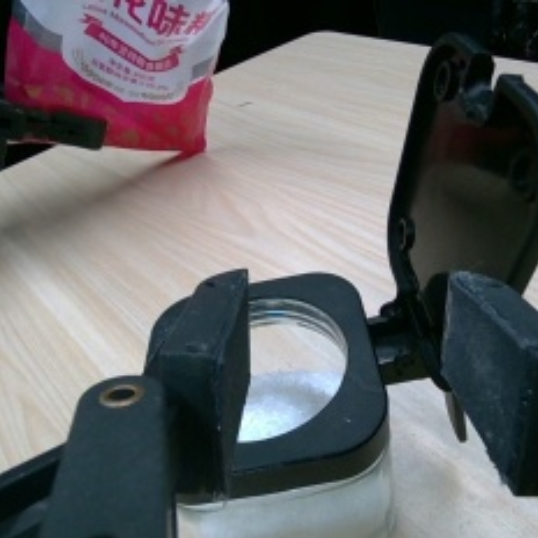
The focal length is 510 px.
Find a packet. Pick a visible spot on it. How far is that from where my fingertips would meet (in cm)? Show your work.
Where the fingertips would meet: at (345, 307), depth: about 11.2 cm
Packet: at (110, 59), depth: about 33.6 cm
Forward = object depth - fingertip depth = 33.6 - 11.2 = 22.4 cm
Right of the fingertips: about -13.9 cm
Down from the fingertips: about -15.3 cm
Total distance = sqrt(forward^2 + right^2 + down^2) = sqrt(22.4^2 + (-13.9)^2 + (-15.3)^2) = 30.5 cm
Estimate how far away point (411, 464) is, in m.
0.210
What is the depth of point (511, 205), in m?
0.097
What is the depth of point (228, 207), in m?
0.379
